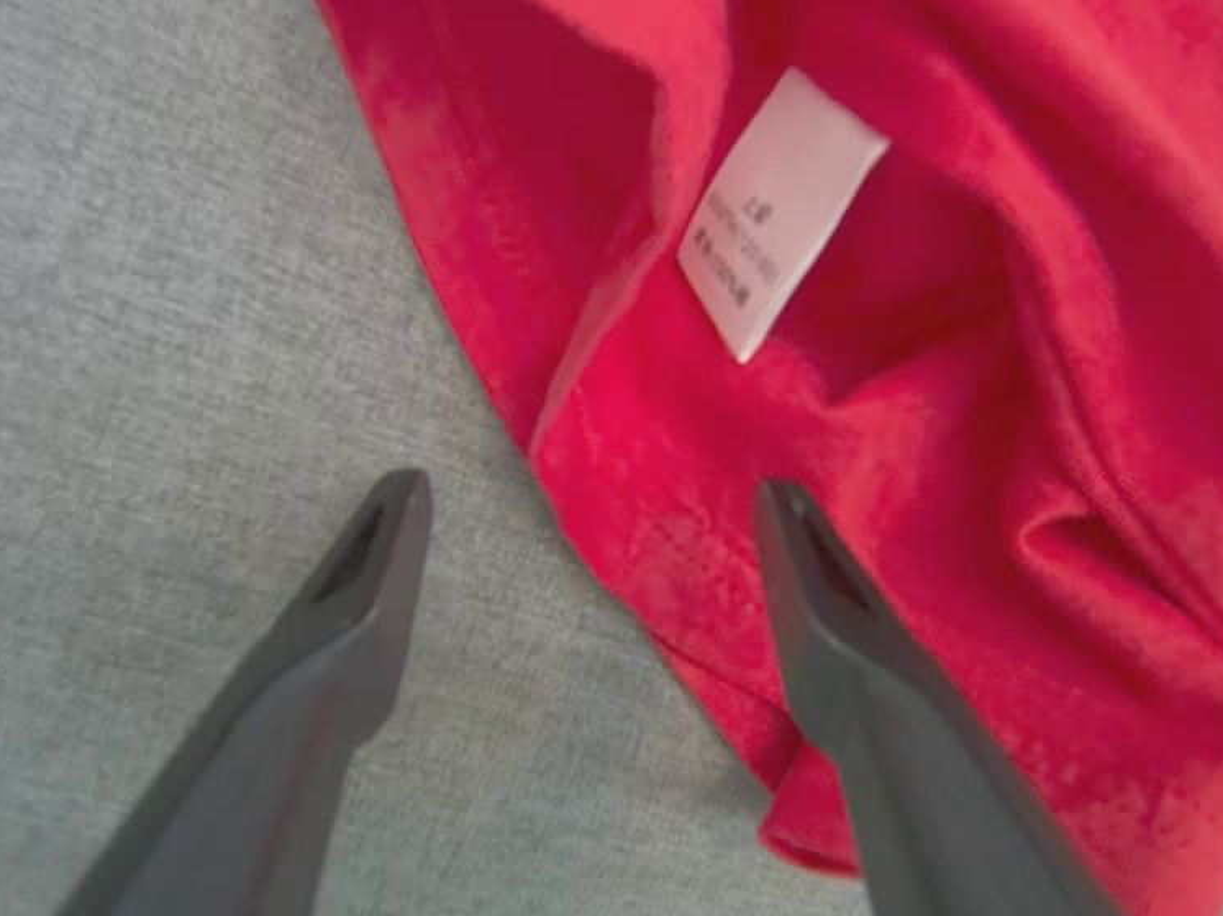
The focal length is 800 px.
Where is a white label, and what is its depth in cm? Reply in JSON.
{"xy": [800, 159], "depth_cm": 9.4}
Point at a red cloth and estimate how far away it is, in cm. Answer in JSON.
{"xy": [1172, 384], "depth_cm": 8.5}
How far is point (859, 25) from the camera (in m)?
0.085
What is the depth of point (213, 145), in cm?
10.2
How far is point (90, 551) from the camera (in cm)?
9.9
